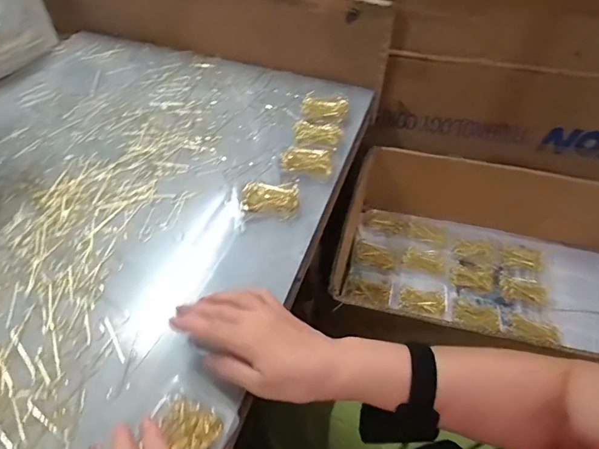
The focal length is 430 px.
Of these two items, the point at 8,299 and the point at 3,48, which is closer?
the point at 8,299

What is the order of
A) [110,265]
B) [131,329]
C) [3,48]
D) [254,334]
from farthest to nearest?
[3,48] → [110,265] → [131,329] → [254,334]

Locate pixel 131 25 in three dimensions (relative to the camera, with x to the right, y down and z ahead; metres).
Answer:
(-0.344, -0.406, 0.876)

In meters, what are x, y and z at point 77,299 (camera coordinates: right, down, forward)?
(-0.233, 0.079, 0.451)

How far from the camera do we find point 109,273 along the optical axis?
0.47 meters

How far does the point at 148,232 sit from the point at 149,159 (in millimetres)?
144

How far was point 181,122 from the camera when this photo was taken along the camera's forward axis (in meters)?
0.67

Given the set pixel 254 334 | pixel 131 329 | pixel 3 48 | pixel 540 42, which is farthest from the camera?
pixel 540 42

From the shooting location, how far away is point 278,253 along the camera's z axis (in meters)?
0.50

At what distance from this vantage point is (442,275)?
752mm

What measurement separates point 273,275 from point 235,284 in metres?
0.04

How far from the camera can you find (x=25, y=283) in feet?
1.52

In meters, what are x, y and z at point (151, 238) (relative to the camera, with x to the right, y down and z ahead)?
(-0.177, 0.017, 0.510)

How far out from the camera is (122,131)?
650 millimetres

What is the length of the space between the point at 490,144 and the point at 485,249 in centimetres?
21.5

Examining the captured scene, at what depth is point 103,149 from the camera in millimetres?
618

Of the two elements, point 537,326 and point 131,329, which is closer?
point 131,329

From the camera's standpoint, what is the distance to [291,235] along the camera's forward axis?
0.52 meters

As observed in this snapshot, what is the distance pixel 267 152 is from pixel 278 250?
0.18 meters

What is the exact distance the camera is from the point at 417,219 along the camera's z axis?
0.82 m

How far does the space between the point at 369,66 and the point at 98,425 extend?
644 millimetres

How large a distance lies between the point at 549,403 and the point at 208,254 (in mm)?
362

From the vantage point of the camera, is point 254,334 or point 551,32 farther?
point 551,32
